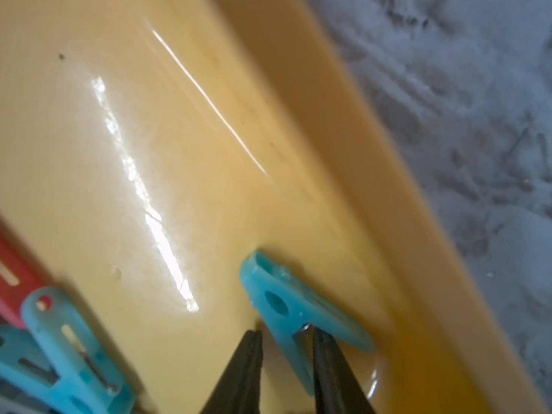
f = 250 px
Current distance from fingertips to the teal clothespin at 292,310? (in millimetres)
16 mm

